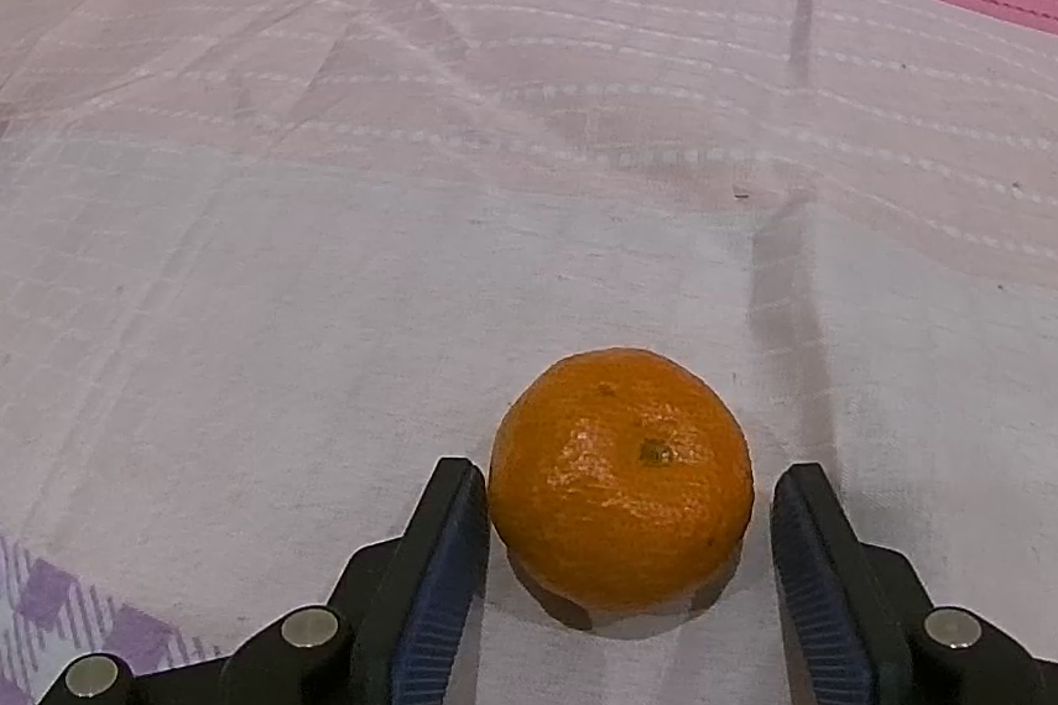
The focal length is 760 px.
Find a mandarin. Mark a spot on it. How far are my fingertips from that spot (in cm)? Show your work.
Where the fingertips would meet: pixel (632, 499), depth: about 12.9 cm
Mandarin: pixel (621, 479), depth: about 9.8 cm
Forward = object depth - fingertip depth = 9.8 - 12.9 = -3.1 cm
Right of the fingertips: about -0.2 cm
Down from the fingertips: about -1.2 cm
Total distance = sqrt(forward^2 + right^2 + down^2) = sqrt((-3.1)^2 + (-0.2)^2 + (-1.2)^2) = 3.3 cm
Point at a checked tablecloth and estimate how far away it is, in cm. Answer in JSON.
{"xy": [1005, 217], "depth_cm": 16.5}
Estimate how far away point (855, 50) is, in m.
0.207
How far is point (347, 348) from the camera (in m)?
0.142
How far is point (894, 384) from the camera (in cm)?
13.7
